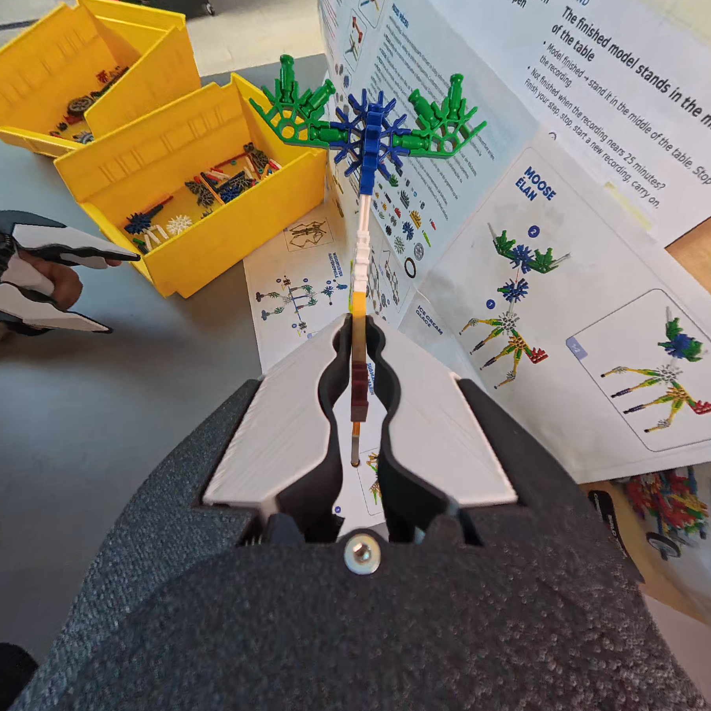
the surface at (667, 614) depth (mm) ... 308
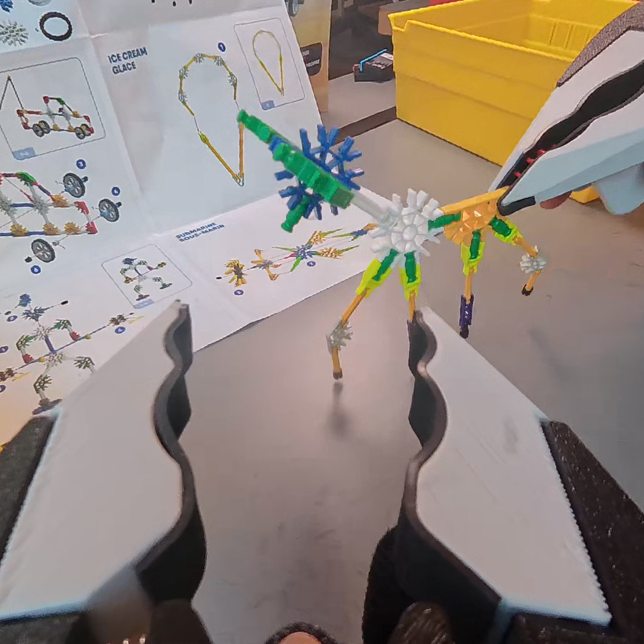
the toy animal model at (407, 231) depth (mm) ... 209
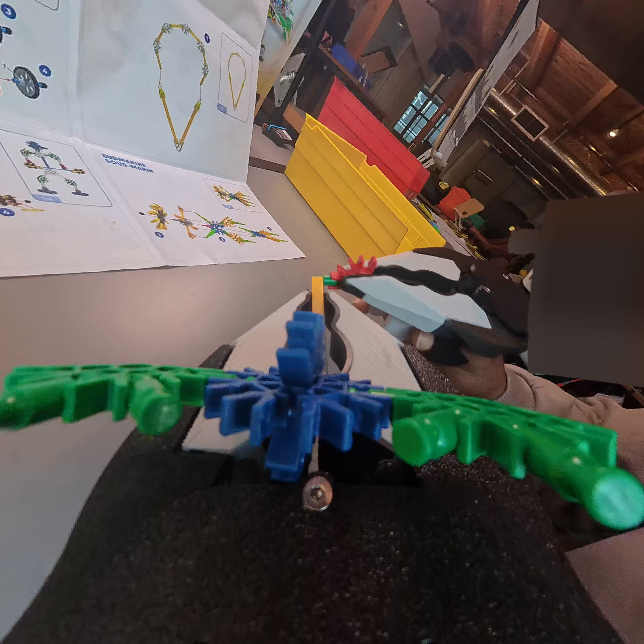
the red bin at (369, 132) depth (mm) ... 615
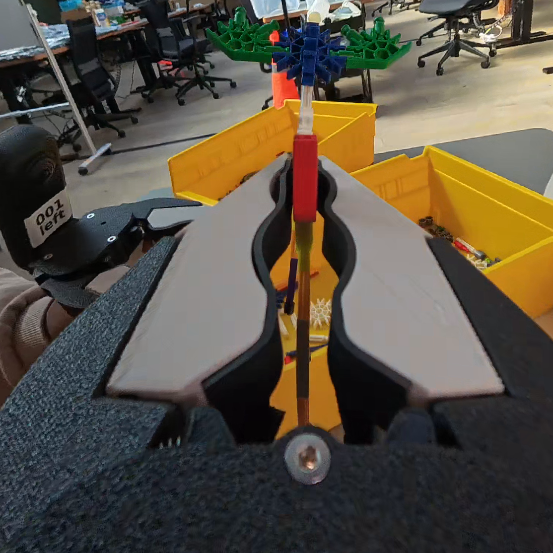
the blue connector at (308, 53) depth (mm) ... 127
